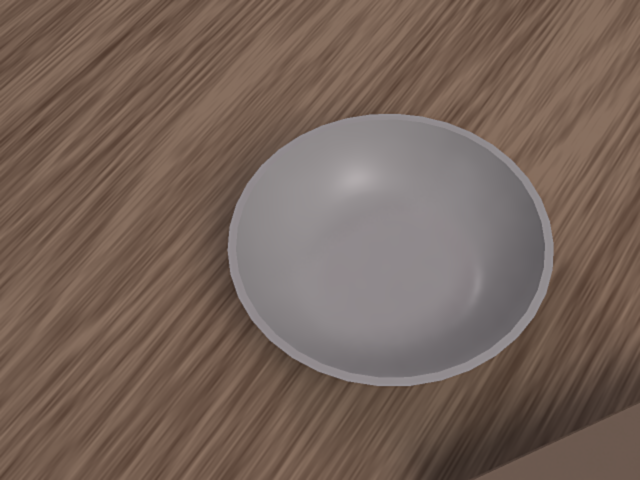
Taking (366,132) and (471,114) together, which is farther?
(471,114)

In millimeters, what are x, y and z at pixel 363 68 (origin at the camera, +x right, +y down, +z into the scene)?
(20, -79, 389)

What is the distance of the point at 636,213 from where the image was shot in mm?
338

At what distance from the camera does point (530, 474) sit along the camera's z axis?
253 mm

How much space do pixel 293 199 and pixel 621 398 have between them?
0.141 m

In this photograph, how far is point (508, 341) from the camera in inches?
10.97

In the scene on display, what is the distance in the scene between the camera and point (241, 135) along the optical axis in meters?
0.370

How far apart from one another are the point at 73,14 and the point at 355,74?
0.146m

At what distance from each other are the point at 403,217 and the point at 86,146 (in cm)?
14.3

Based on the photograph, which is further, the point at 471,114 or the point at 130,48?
the point at 130,48

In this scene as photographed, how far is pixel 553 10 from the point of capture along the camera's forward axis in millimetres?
403

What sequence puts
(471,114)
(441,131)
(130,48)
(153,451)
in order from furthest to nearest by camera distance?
(130,48), (471,114), (441,131), (153,451)

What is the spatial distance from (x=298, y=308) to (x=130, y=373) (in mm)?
66

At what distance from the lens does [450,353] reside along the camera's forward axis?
11.60 inches

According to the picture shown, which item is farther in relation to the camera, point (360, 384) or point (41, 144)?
point (41, 144)

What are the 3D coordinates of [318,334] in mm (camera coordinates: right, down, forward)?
(-1, 34, 306)

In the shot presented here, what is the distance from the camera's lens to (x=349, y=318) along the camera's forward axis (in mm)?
314

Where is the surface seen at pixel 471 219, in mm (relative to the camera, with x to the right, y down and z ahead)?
(59, -8, 330)

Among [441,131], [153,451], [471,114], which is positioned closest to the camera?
[153,451]

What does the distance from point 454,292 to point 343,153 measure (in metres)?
0.071

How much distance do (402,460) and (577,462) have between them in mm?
60

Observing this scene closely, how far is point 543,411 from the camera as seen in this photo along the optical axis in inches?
11.60

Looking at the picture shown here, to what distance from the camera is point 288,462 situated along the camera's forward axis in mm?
289
